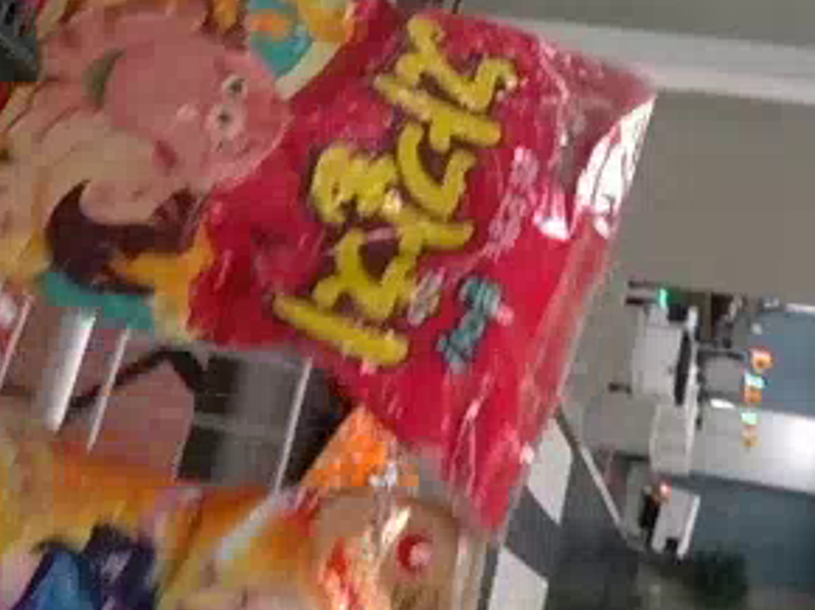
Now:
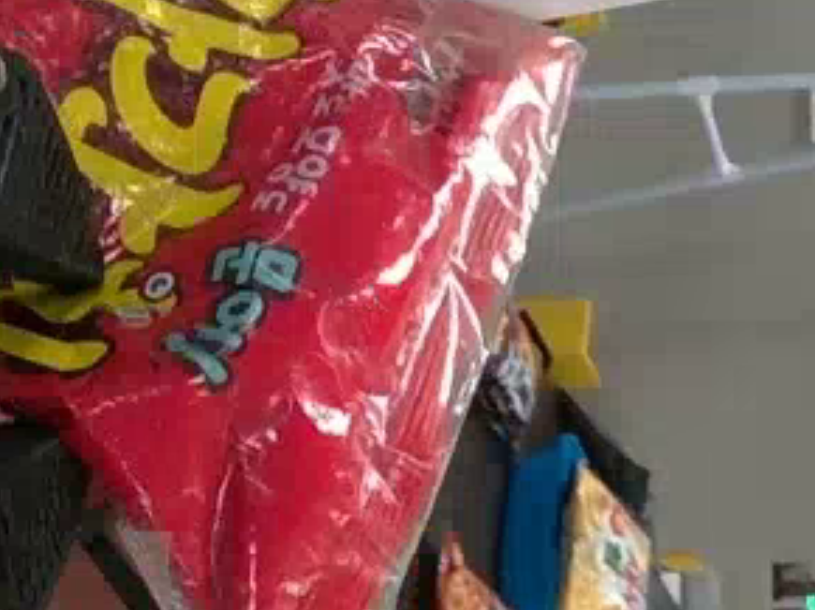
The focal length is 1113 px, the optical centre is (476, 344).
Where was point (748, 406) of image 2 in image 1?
[655, 154]
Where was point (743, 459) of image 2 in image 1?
[639, 196]
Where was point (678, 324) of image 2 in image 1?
hidden
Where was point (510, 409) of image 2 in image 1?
hidden
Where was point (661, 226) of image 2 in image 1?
out of view
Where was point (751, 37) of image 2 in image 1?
out of view
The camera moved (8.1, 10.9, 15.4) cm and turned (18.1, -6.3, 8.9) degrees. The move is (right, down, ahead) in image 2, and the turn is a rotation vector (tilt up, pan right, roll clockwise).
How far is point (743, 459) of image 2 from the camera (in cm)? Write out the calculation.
Same point in image 1: (639, 196)
Lens distortion: small
Without the rotation = (639, 196) rotated by (-18.1, 6.3, -8.9) degrees = (770, 516)
Disparity in y = 516 - 459 = 57 px
Pixels from centre = 516 - 344 = 172 px
Depth = (focal length · move down - pixels from centre · move ahead) / disparity = (1113 · 10.9 - 172 · 15.4) / 57 = (12131.7 - 2648.8) / 57 = 9482.9 / 57 = 166.4 cm
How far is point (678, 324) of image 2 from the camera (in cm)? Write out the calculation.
Same point in image 1: hidden, so can't triangulate
Depth by eye ≈ 146.5 cm
